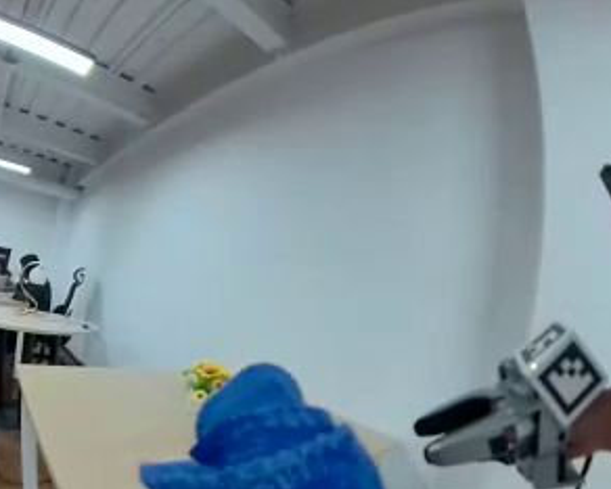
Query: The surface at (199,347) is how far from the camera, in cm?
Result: 164.3cm
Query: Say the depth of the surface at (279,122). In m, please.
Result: 1.758m
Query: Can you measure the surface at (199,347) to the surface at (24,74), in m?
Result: 2.434m
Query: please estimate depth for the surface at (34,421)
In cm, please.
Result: 47.5cm
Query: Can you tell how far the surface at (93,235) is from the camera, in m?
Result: 3.237m
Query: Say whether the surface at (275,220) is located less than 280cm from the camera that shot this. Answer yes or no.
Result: Yes
